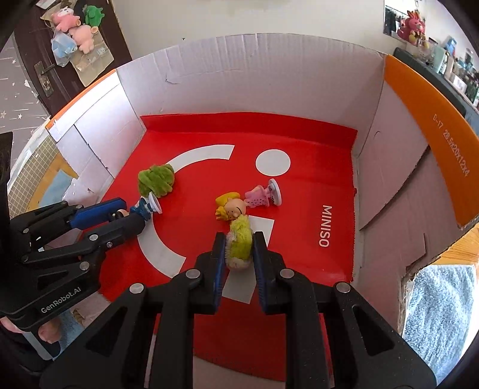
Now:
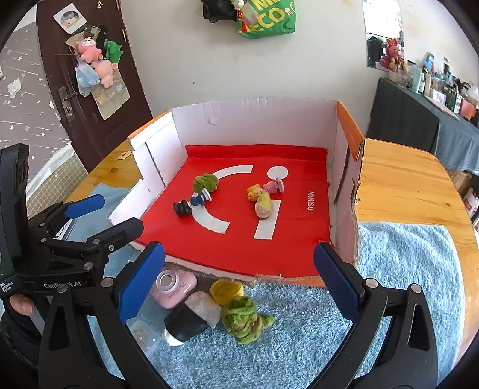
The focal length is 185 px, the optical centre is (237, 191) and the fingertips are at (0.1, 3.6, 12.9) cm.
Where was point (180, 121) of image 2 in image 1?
[129, 82]
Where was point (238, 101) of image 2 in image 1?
[209, 42]
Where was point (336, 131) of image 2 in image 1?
[379, 104]
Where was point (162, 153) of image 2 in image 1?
[103, 133]
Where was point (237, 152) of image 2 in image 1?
[212, 124]
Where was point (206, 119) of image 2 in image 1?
[162, 76]
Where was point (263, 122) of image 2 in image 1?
[251, 77]
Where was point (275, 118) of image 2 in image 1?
[271, 72]
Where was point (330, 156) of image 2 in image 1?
[359, 142]
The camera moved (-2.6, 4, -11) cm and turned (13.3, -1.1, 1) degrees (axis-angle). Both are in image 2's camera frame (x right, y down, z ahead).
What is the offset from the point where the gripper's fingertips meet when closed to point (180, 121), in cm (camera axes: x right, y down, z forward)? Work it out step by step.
Same point in image 1: (129, 82)
Lens distortion: too large to triangulate
Estimated depth ≈ 30.4 cm
Right of the camera ≈ -10.3 cm
Down from the camera ≈ -12.6 cm
From the fingertips = (right, down, depth) − fingertips = (-10.3, -12.6, 30.4) − (0.1, 3.6, 12.9) = (-10.4, -16.2, 17.5) cm
Between the fingers? no
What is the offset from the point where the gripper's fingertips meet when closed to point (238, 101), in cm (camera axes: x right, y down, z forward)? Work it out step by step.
Same point in image 1: (209, 42)
Lens distortion: too large to triangulate
Estimated depth ≈ 26.0 cm
Right of the camera ≈ 0.1 cm
Down from the camera ≈ -13.8 cm
From the fingertips = (right, down, depth) − fingertips = (0.1, -13.8, 26.0) − (0.1, 3.6, 12.9) = (0.0, -17.4, 13.1) cm
Between the fingers? no
